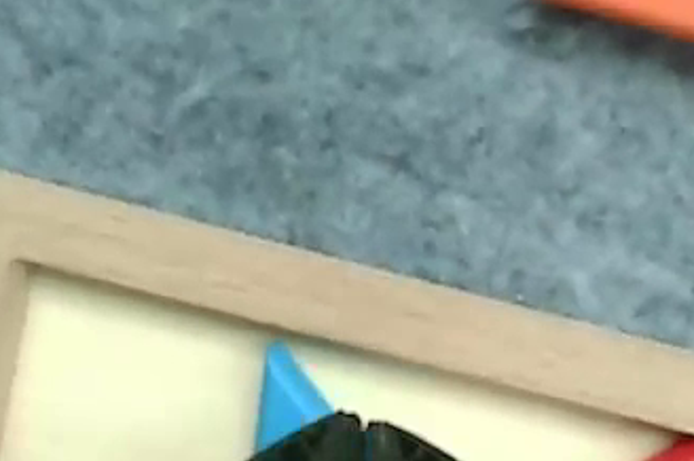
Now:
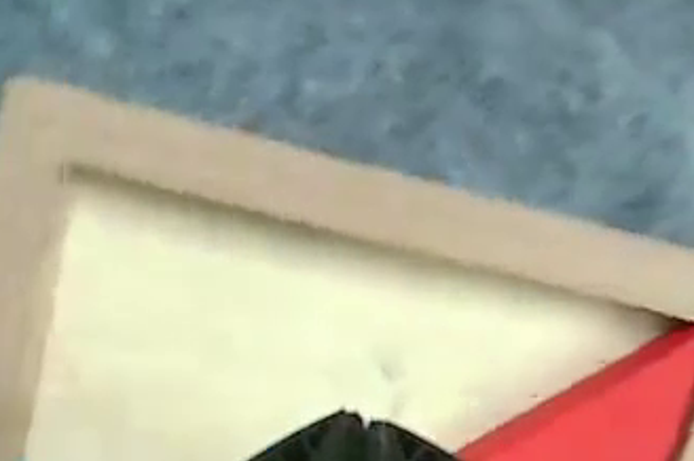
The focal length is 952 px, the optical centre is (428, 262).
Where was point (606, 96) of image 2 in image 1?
[475, 259]
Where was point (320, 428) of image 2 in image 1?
on the gripper
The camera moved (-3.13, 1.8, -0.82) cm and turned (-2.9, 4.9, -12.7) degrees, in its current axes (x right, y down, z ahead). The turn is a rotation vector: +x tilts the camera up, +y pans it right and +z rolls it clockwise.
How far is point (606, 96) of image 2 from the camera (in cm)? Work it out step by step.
In image 1: (475, 259)
Lens distortion: small
Corrected for the turn = (475, 259) rotated by (2.9, -4.9, 12.7) degrees = (399, 213)
Disparity in x = 399 − 606 = -207 px
Pixels from centre = 399 − 428 = -29 px
Depth = (focal length × move right − pixels from centre × move ahead) ÷ disparity = (952 × (-3.13) − (-29) × (-0.82)) ÷ (-207) = (-2979.76 − 23.78) ÷ (-207) = -3003.54 ÷ (-207) = 14.5 cm
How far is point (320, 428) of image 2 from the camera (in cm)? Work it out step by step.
In image 1: it moves with the camera, so can't triangulate
Estimated depth ≈ 11.5 cm
